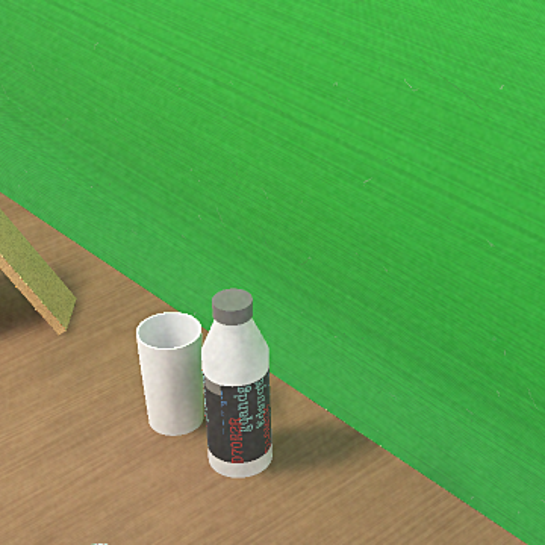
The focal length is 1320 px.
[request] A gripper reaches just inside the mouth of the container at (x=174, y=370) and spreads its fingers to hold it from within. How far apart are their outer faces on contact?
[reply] approximately 49 mm
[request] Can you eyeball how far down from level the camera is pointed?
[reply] approximately 33°
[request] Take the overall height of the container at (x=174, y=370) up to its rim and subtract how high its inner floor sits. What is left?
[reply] approximately 87 mm
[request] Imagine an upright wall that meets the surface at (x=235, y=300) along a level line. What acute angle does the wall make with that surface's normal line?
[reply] approximately 0°
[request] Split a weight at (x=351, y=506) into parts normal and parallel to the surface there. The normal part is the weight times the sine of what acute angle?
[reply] approximately 90°
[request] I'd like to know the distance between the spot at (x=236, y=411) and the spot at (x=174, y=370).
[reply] approximately 72 mm
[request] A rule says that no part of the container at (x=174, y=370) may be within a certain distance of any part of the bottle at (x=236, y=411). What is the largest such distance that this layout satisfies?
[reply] approximately 23 mm
